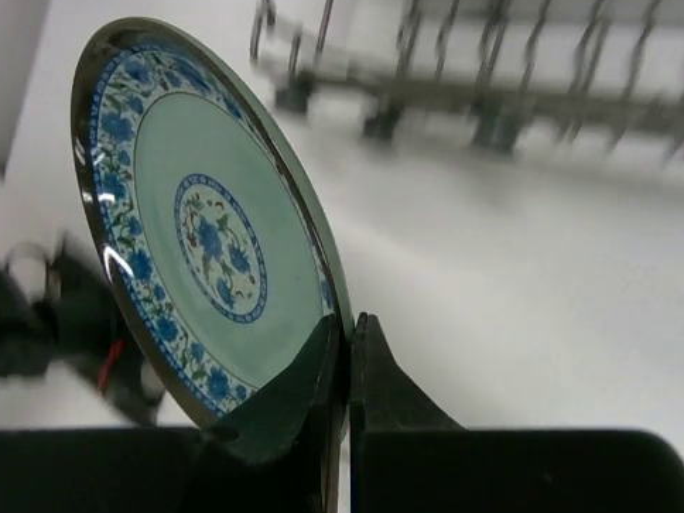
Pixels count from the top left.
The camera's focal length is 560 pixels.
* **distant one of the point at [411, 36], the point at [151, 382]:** the point at [151, 382]
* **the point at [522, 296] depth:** 324 mm
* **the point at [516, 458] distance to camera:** 32 mm
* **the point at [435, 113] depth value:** 340 mm
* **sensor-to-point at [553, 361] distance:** 313 mm
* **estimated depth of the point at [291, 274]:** 166 mm
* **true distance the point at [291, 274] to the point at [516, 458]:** 137 mm
